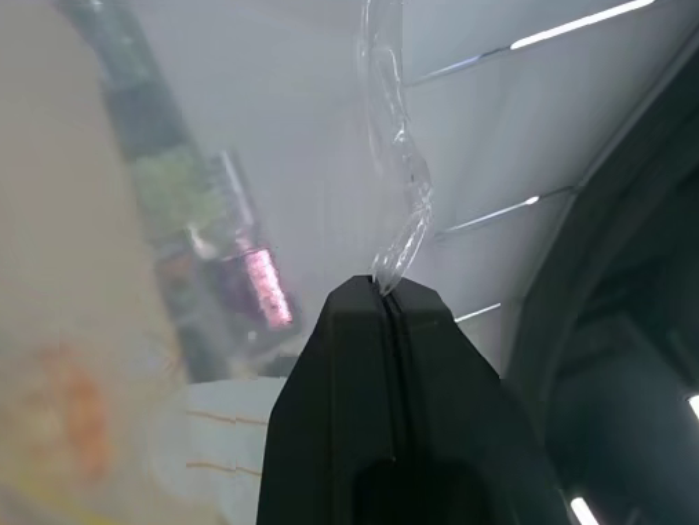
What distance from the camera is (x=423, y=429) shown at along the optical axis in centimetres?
6.3

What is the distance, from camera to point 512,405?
0.067m

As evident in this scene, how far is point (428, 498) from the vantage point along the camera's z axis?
0.204 feet

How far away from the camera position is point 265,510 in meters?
0.058

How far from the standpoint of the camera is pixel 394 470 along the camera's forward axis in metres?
0.063

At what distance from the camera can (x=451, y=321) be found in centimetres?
7.9

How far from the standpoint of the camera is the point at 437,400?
0.213 feet

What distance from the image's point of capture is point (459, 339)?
75mm

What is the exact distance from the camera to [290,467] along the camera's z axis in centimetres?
6.2
